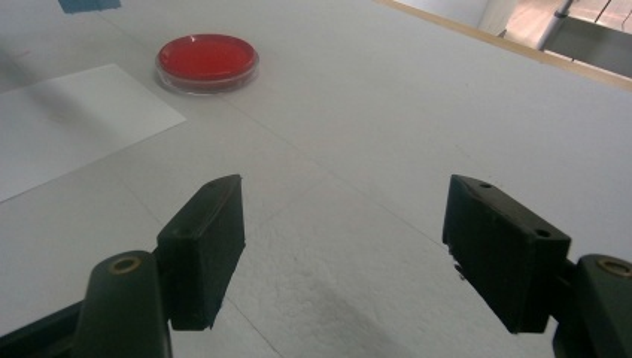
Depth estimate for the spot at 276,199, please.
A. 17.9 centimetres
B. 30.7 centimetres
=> A
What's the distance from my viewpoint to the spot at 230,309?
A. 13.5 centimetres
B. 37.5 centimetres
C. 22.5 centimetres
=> A
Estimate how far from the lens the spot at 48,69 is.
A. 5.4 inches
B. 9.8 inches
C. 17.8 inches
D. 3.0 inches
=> B
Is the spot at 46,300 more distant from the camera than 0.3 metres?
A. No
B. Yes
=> A
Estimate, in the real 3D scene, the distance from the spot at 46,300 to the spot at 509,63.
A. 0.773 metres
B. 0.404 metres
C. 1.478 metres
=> B
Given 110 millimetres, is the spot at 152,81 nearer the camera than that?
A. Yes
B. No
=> B
